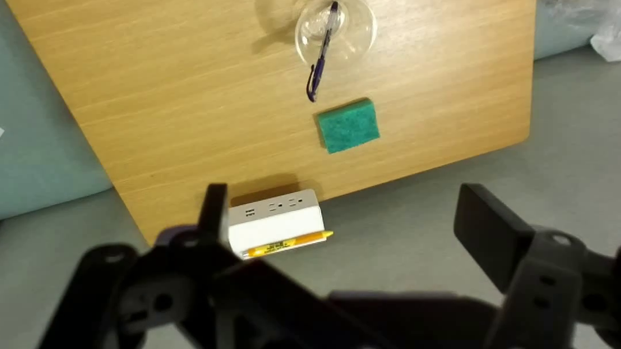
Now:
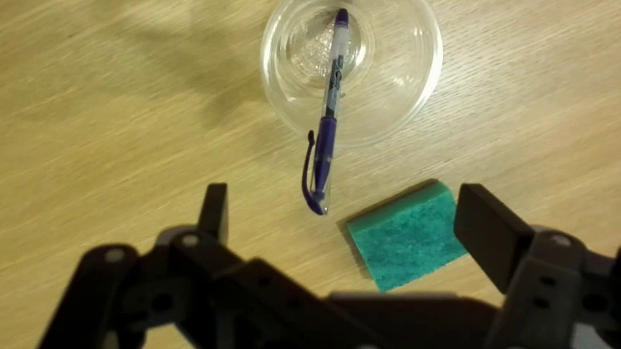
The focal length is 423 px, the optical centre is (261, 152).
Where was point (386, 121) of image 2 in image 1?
[347, 62]
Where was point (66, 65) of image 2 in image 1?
[186, 8]
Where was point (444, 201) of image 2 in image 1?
[369, 108]
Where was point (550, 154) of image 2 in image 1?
[428, 92]
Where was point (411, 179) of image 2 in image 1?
[355, 95]
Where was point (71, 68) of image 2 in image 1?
[188, 10]
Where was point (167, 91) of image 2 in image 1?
[236, 30]
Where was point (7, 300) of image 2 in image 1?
[125, 134]
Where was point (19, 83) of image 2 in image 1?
[159, 14]
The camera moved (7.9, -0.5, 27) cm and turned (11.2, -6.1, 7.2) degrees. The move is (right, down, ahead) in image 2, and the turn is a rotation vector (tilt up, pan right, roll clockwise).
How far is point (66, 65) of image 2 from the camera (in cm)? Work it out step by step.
Same point in image 1: (186, 8)
Lens distortion: small
With the camera's turn undone = (186, 8) rotated by (-11.2, 6.1, -7.2) degrees = (223, 104)
Parallax in x = 223 - 66 = 157 px
Pixels from centre = 223 - 261 = -38 px
Depth = (focal length * move right - pixels from centre * move ahead) / parallax = (423 * 7.9 - (-38) * 27) / 157 = (3341.7 - (-1026)) / 157 = 4367.7 / 157 = 27.8 cm
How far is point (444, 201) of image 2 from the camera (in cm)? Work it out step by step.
Same point in image 1: (369, 108)
Lens distortion: small
With the camera's turn undone = (369, 108) rotated by (-11.2, 6.1, -7.2) degrees = (417, 174)
Parallax in x = 417 - 444 = -27 px
Pixels from centre = 417 - 261 = 156 px
Depth = (focal length * move right - pixels from centre * move ahead) / parallax = (423 * 7.9 - 156 * 27) / (-27) = (3341.7 - 4212) / (-27) = -870.3 / (-27) = 32.2 cm
